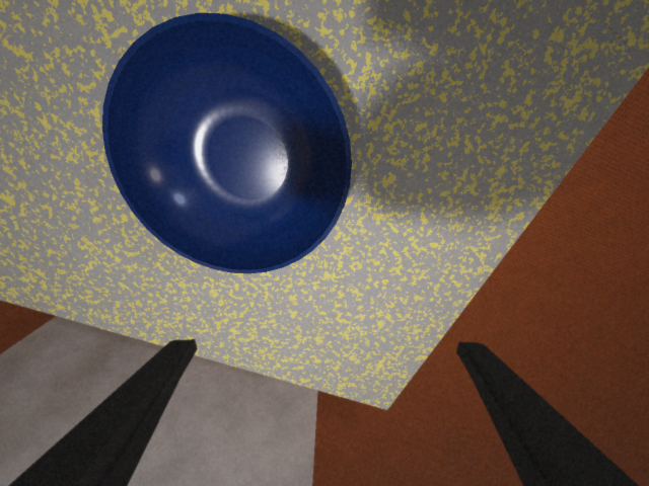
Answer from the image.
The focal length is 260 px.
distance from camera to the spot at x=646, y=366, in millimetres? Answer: About 1194 millimetres.
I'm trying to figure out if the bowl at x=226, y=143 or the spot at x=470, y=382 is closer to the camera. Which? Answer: The bowl at x=226, y=143.
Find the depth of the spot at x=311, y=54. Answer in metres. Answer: About 0.162 metres.
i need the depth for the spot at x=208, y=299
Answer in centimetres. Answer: About 24.1 centimetres.
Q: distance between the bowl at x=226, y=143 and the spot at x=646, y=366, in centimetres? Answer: About 195.5 centimetres.
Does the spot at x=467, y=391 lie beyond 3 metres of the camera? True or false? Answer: False.
